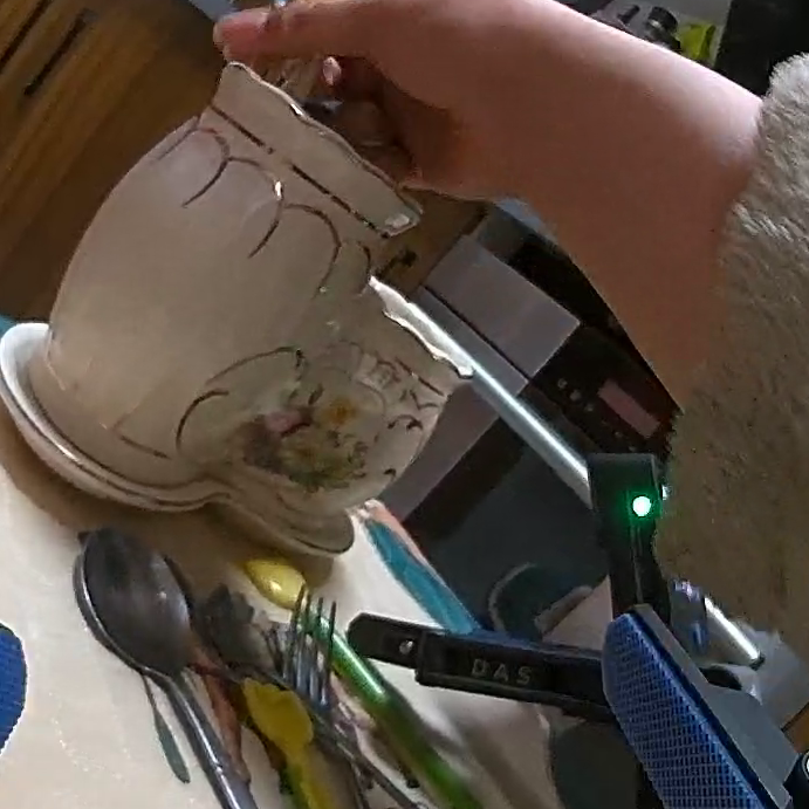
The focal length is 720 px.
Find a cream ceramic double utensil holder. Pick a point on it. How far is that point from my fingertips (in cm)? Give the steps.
Where the fingertips would meet: pixel (315, 610), depth ≈ 13.1 cm
Cream ceramic double utensil holder: pixel (214, 279), depth ≈ 20.8 cm
Ahead = object depth − fingertip depth = 20.8 − 13.1 = 7.7 cm
Right of the fingertips ≈ -3.0 cm
Down from the fingertips ≈ -7.7 cm
Distance = √(ahead² + right² + down²) = √(7.7² + (-3.0)² + (-7.7)²) = 11.3 cm
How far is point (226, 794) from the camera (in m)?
0.176
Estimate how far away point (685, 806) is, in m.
0.078
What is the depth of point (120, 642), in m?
0.196
